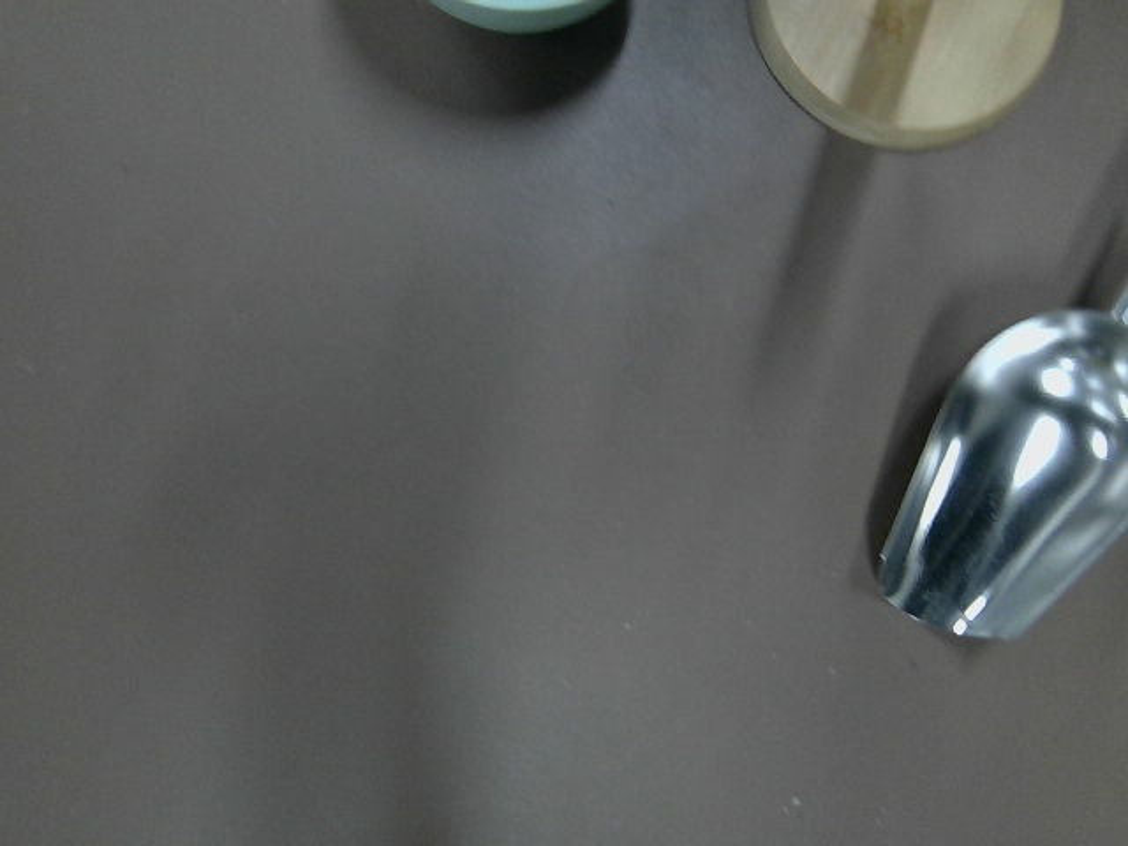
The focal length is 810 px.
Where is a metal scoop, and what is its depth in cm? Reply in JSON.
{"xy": [1016, 501], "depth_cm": 34.7}
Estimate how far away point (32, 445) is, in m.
0.341
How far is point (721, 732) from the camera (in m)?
0.358
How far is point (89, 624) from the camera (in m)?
0.338
